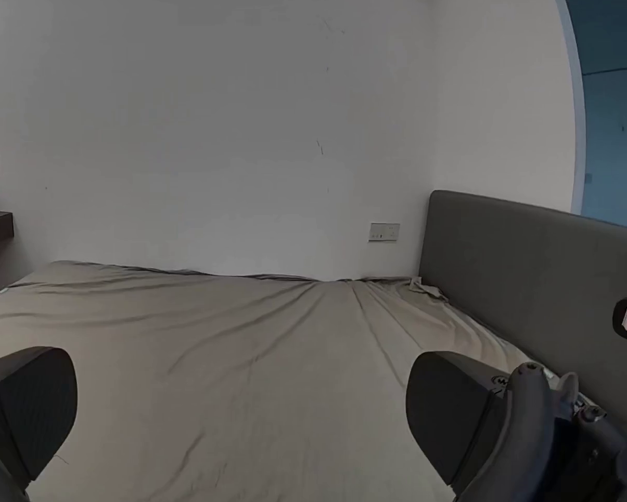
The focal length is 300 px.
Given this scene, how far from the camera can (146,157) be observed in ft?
3.733

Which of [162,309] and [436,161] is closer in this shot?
[162,309]

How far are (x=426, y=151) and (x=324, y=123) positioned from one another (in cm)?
60.3

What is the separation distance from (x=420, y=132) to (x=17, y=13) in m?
2.386

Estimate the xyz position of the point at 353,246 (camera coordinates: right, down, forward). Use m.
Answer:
(0.205, -0.023, 1.531)

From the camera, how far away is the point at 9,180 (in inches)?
36.67

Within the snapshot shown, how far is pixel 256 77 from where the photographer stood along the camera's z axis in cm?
116.9

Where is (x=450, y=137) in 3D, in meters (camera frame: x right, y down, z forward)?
(0.755, -0.562, 1.417)

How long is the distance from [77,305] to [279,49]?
1399 mm

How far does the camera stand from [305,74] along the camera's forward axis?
4.005ft

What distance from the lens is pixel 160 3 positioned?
92.1cm

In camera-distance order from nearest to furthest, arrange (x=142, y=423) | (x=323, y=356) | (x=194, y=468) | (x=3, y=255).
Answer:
(x=194, y=468), (x=142, y=423), (x=323, y=356), (x=3, y=255)

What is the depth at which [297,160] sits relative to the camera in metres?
1.330

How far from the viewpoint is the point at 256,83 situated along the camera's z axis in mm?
1176

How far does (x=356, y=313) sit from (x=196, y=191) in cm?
87.6

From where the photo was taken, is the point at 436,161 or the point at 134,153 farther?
the point at 436,161

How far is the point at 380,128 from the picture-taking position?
1.394 metres

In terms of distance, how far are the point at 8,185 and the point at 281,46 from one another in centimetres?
162.4

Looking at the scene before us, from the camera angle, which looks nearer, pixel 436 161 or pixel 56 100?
pixel 56 100

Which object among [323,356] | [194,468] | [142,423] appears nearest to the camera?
[194,468]

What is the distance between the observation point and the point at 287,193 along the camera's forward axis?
4.473 ft

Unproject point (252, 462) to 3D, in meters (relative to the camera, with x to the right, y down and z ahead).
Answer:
(-0.092, 0.420, 0.487)

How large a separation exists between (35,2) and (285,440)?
2203 millimetres
